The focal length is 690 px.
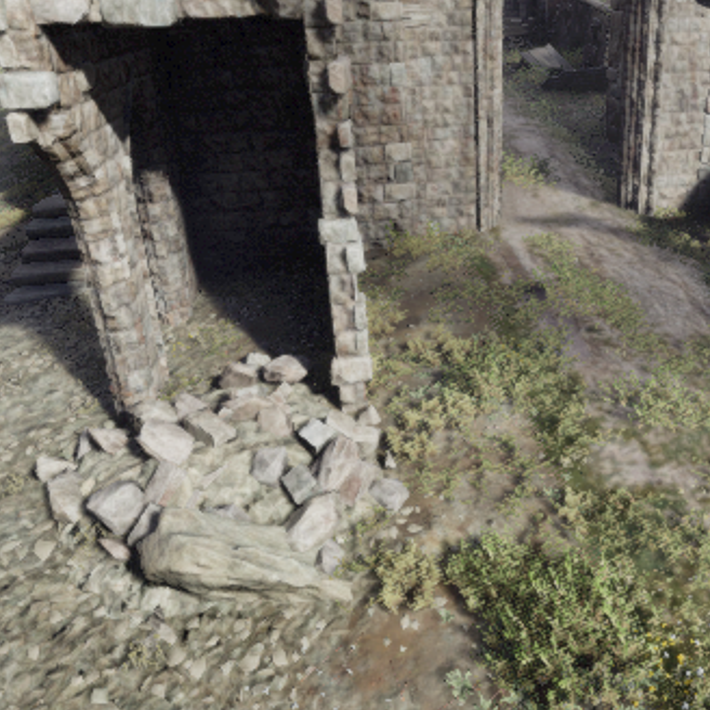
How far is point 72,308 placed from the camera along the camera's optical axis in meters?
14.9

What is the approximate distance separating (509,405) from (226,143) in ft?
25.7

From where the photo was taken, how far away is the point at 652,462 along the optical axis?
906 centimetres

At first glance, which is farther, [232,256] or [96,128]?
[232,256]

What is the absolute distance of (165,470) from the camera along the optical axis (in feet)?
30.7

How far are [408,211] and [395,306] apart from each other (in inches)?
112

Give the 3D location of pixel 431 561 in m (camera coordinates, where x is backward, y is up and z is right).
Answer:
(-8.34, -2.29, 0.94)

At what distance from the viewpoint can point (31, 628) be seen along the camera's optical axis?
870cm

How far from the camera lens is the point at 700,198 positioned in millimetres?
15307

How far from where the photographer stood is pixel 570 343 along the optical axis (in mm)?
11102

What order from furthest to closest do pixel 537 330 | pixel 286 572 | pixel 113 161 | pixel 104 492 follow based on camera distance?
1. pixel 537 330
2. pixel 113 161
3. pixel 104 492
4. pixel 286 572

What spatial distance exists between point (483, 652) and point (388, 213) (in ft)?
31.1

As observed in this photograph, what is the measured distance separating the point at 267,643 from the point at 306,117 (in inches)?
379

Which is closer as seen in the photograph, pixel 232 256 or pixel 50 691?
pixel 50 691

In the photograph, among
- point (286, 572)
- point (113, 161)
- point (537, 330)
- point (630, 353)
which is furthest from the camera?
point (537, 330)

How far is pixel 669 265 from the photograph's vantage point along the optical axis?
13.2 meters

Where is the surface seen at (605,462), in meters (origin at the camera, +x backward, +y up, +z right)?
(-9.25, -1.42, 3.39)

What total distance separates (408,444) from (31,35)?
21.7 ft

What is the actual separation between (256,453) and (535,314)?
18.1ft

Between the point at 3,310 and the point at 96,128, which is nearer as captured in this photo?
the point at 96,128

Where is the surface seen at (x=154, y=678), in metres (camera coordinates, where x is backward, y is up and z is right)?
(-7.93, -3.10, -1.87)

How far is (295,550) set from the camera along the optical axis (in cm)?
857

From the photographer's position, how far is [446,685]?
7323 mm
